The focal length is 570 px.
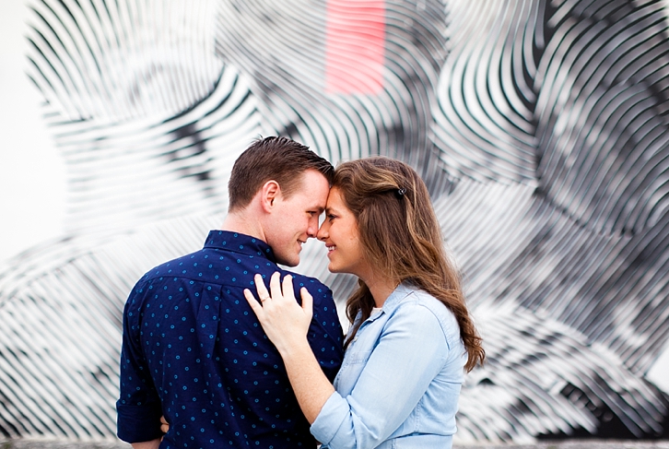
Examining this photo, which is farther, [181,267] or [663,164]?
[663,164]

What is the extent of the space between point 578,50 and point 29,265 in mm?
3931

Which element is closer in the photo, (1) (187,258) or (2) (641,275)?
(1) (187,258)

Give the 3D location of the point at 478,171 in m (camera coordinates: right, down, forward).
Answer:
(0.97, -0.35, 3.80)

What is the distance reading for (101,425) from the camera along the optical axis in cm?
375

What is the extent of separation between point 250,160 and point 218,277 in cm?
35

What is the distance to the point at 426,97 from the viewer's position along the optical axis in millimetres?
3769

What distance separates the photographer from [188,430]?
1338 mm

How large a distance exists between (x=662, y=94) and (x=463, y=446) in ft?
8.83

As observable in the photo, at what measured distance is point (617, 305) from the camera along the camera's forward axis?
12.3ft

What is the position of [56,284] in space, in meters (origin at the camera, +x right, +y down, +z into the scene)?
(-1.85, 0.40, 3.79)

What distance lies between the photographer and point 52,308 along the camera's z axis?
12.4 ft

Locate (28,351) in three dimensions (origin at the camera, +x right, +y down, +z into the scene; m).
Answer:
(-2.04, 0.85, 3.79)

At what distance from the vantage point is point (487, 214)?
12.4ft

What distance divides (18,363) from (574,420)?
3702mm

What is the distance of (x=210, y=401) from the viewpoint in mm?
1338

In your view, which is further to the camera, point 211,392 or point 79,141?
point 79,141

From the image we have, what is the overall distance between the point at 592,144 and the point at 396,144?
4.31 feet

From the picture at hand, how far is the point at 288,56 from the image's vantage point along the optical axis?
12.5 ft

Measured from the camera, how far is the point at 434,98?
3776mm

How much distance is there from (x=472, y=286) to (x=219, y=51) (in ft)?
7.56
